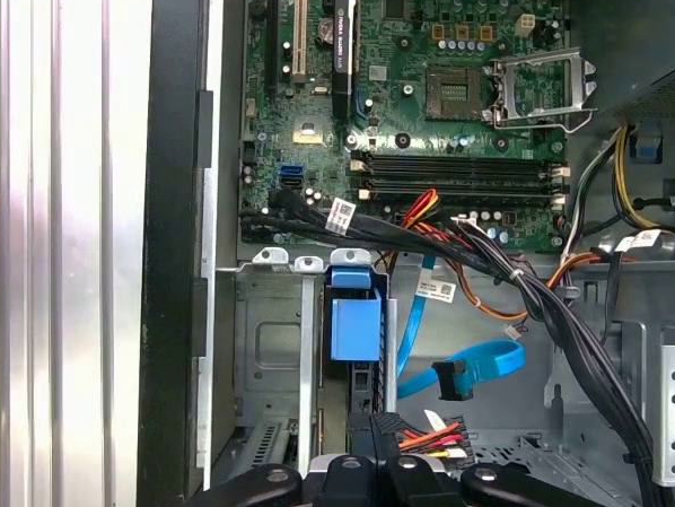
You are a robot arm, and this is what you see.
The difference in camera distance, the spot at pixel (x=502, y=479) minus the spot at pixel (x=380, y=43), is -0.237 m.
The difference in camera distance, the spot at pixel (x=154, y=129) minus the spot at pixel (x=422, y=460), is 0.061 m.
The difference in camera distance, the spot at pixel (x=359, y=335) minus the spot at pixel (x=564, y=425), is -0.138 m.
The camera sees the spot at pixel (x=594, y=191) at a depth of 0.344 m.
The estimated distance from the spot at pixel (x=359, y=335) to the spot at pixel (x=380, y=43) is 0.247 m.
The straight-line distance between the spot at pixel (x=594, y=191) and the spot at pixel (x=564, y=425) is 0.180 m.
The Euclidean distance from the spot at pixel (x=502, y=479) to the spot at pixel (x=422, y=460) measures 0.020 m.
